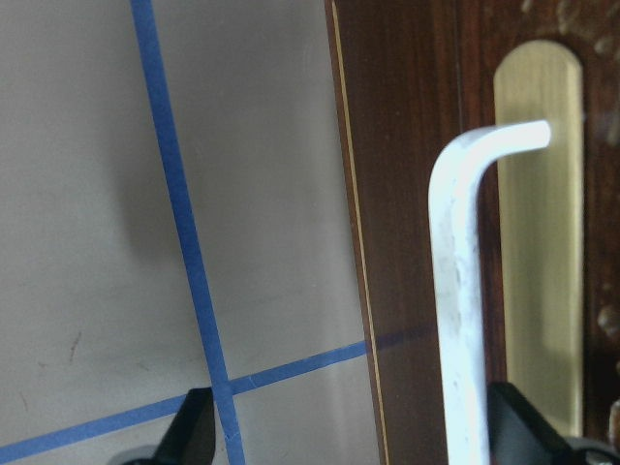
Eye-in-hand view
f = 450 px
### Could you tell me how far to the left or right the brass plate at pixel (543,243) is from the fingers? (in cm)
5.5 centimetres right.

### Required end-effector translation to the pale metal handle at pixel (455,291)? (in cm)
2.8 centimetres right / 4.5 centimetres up / 2.9 centimetres back.

